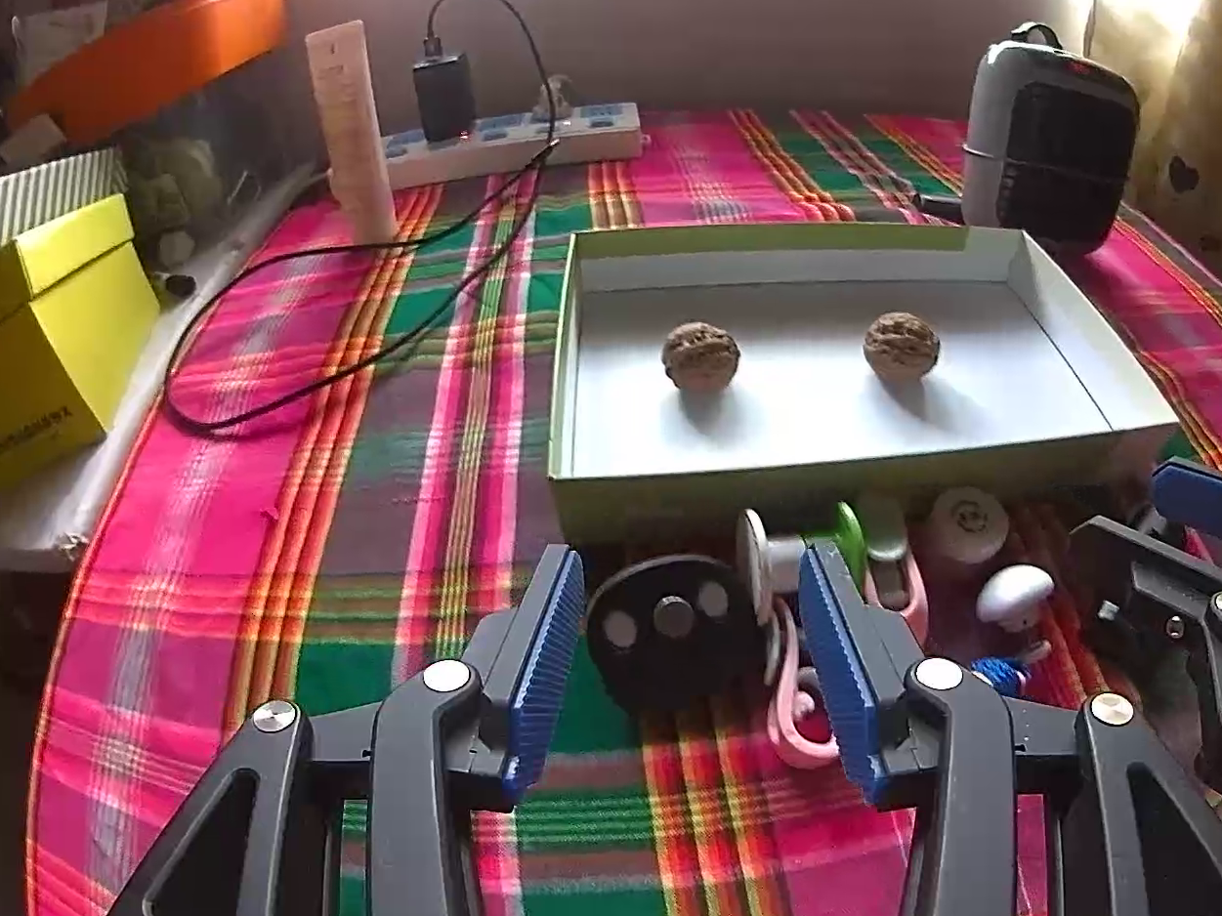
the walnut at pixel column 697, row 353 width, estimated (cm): 3
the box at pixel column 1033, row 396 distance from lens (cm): 24
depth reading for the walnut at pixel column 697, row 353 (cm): 23
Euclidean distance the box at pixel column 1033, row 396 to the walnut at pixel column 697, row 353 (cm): 15
